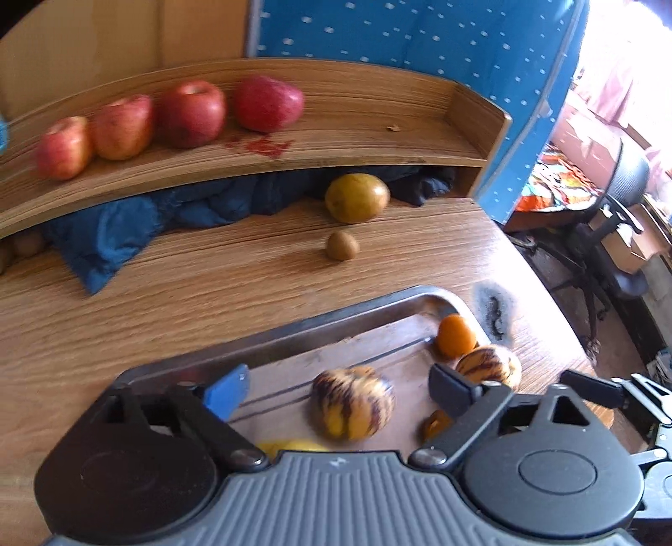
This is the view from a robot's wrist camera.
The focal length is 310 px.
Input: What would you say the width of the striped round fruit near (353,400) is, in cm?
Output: Best guess: 4.9cm.
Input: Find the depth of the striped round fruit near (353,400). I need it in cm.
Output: I'd say 16.9cm.
